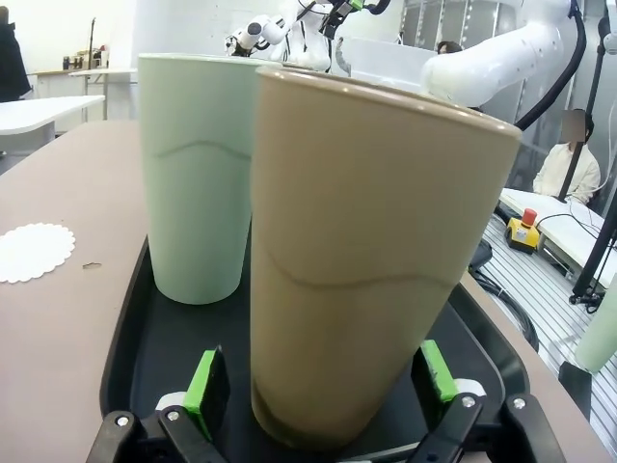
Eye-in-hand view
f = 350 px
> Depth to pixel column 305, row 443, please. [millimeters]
140
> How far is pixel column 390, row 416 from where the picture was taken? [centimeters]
17.4
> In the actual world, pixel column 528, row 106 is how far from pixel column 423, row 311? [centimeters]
358.6
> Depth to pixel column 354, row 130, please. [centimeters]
6.7
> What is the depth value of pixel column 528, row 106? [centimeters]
272.2
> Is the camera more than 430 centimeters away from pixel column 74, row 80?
No
